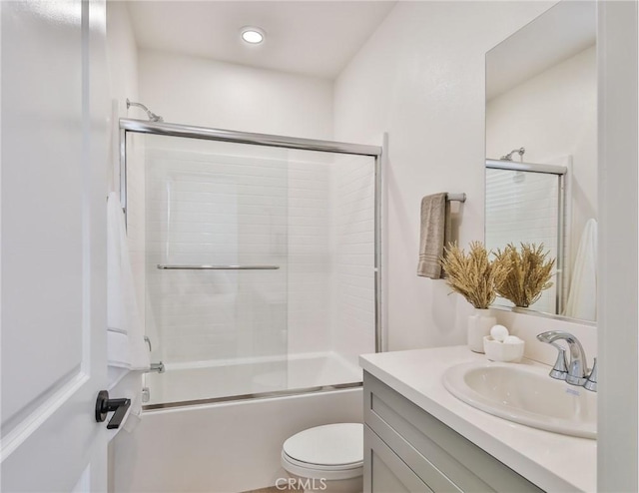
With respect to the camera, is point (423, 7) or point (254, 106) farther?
point (254, 106)

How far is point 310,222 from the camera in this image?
2812 millimetres

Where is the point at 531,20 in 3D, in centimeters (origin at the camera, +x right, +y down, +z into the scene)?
(76, -81, 125)

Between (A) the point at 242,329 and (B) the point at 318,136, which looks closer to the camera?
(A) the point at 242,329

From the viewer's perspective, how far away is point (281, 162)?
2455 mm

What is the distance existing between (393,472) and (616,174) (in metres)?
1.09

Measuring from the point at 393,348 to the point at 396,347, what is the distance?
0.11 ft

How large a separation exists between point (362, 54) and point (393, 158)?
93cm

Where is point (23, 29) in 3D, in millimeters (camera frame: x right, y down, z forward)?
(-370, -272, 437)

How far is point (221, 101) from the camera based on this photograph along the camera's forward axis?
2801 millimetres

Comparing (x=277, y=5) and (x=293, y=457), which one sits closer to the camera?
(x=293, y=457)

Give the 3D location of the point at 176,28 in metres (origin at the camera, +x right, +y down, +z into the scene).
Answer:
(-0.96, -1.46, 2.33)

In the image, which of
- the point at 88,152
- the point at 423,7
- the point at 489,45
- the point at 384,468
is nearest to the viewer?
the point at 88,152

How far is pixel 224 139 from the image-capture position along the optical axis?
199cm

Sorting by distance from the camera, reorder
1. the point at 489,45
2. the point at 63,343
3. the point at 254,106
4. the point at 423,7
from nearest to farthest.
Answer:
the point at 63,343
the point at 489,45
the point at 423,7
the point at 254,106

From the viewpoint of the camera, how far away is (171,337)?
2191mm

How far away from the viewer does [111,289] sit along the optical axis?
1.22 metres

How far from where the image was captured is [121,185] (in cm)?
183

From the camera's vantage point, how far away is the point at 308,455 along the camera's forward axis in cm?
153

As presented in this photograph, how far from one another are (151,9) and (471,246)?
91.1 inches

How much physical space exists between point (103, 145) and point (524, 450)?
1084 mm

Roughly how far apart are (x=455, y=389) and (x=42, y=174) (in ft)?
3.24

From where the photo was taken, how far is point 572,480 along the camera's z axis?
22.7 inches
